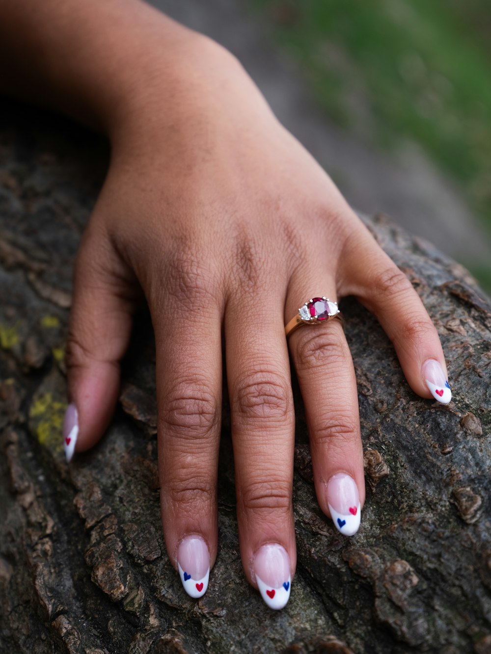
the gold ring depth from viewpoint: 25 cm.
